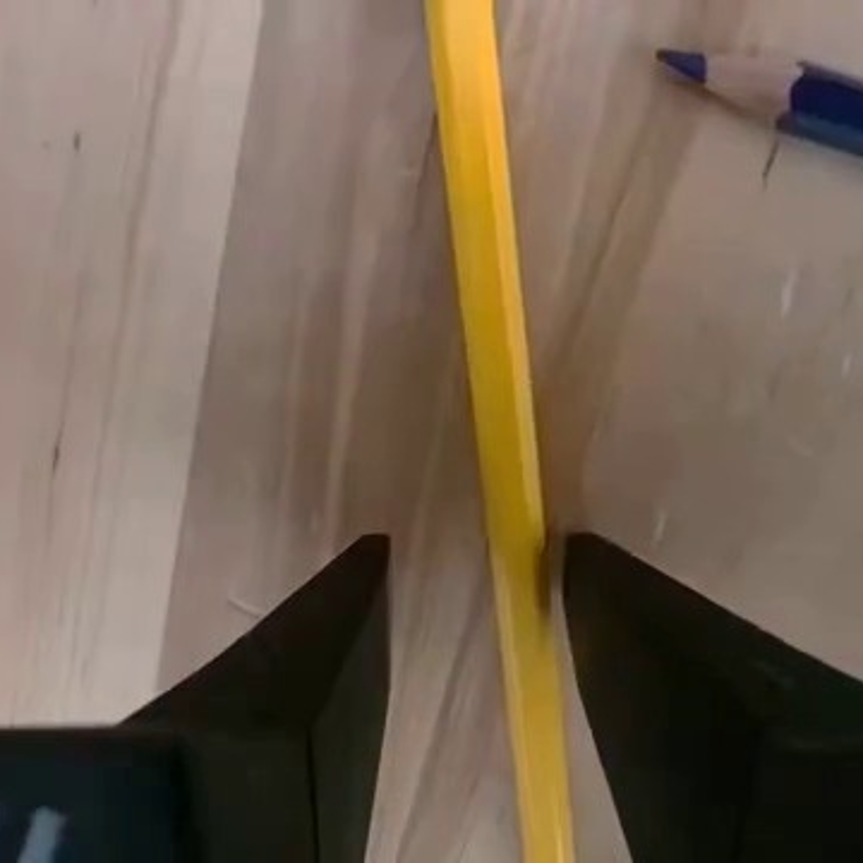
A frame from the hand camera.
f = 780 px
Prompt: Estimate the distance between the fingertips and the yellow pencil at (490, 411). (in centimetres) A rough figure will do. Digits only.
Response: 2

